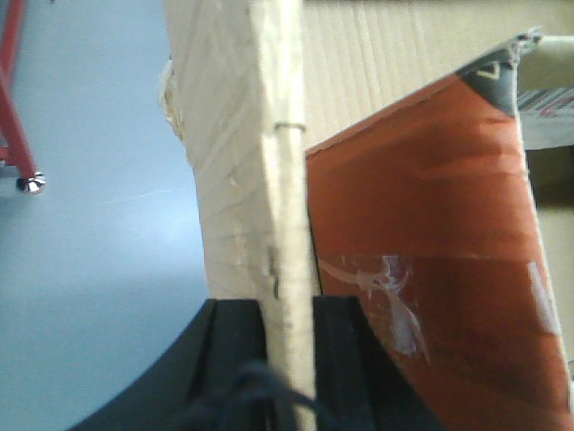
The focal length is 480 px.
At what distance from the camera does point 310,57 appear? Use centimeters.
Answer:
about 27.7 centimeters
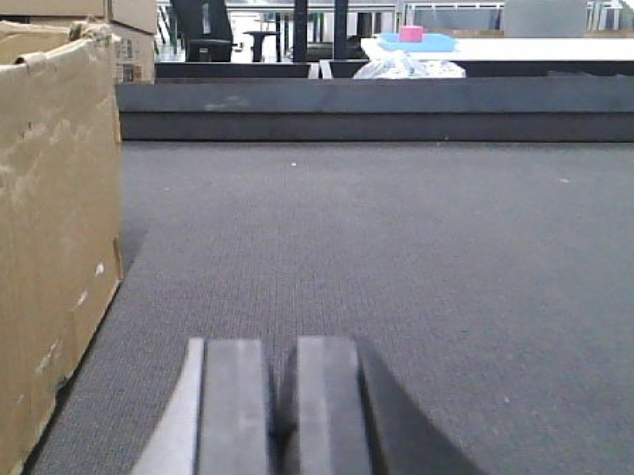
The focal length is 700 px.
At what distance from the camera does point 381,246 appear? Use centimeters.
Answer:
about 60.0 centimeters
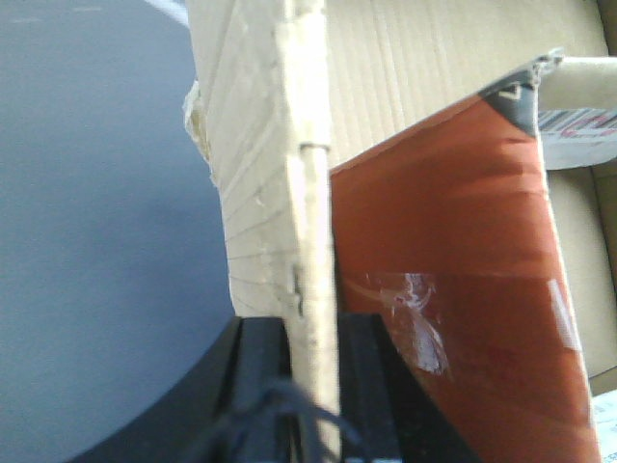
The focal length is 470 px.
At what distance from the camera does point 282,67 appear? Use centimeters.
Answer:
about 8.1 centimeters
